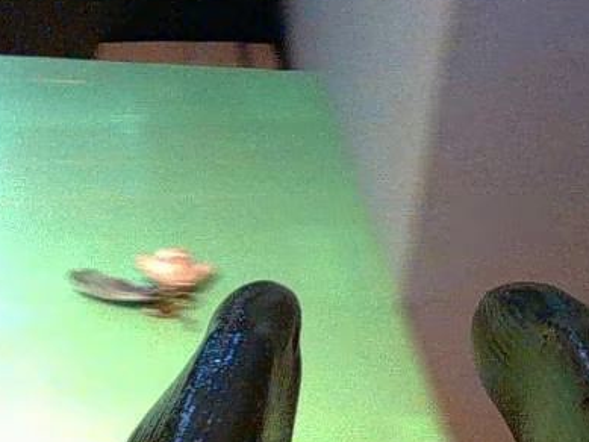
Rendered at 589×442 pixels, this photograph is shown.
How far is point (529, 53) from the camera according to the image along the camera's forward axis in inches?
13.06

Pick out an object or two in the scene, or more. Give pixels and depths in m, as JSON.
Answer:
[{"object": "keys", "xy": [174, 273], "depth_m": 0.432}]

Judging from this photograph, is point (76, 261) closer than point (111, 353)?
No

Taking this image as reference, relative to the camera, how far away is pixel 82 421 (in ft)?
1.156

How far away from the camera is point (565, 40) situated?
1.069ft

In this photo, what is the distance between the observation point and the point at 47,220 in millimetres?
512

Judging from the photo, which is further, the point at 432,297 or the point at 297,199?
the point at 297,199

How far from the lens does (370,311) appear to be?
43.4cm

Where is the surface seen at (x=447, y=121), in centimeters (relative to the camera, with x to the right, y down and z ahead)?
(8.9, -5.8, 35.6)

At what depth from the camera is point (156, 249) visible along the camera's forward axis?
485 mm

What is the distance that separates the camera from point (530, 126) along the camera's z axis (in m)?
0.359

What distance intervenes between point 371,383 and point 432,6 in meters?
0.227

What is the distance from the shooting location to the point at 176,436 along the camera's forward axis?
63mm

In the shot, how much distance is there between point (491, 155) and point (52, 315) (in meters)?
0.305

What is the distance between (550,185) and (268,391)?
357 mm

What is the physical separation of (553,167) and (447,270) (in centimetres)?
9.8

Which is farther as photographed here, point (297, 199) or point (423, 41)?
point (297, 199)

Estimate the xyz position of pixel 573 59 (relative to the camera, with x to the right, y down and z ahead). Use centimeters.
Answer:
(15.5, -9.0, 33.3)
